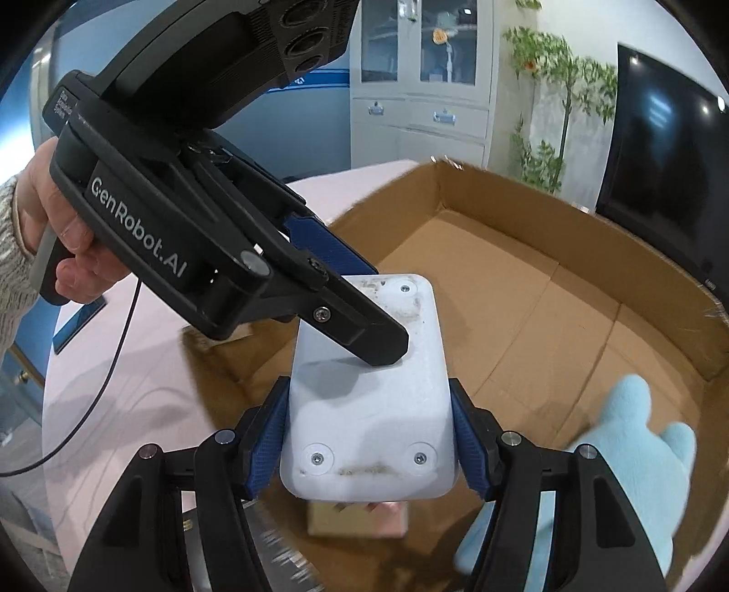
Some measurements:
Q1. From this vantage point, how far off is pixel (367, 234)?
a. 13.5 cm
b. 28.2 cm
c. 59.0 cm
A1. b

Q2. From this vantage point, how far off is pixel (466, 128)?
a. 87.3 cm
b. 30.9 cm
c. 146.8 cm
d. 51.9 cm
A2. a

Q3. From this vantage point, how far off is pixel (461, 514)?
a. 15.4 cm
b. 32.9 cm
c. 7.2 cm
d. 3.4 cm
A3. a

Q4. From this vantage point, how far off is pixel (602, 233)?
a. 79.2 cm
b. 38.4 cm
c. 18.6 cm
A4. c

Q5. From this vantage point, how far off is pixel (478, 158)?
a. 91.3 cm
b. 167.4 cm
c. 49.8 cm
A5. a

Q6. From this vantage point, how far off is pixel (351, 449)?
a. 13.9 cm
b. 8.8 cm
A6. b

